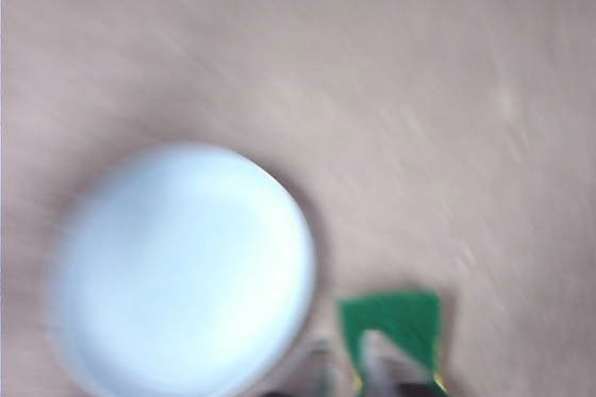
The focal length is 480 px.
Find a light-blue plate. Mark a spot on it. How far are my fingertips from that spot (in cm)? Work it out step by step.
Where the fingertips would meet: pixel (352, 369), depth ≈ 12.3 cm
Light-blue plate: pixel (183, 282), depth ≈ 37.1 cm
Forward = object depth - fingertip depth = 37.1 - 12.3 = 24.8 cm
Right of the fingertips ≈ -12.9 cm
Down from the fingertips ≈ -0.8 cm
Total distance = sqrt(forward^2 + right^2 + down^2) = sqrt(24.8^2 + (-12.9)^2 + (-0.8)^2) = 28.0 cm
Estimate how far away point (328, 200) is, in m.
0.384
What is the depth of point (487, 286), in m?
0.338
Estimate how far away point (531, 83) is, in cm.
38.8
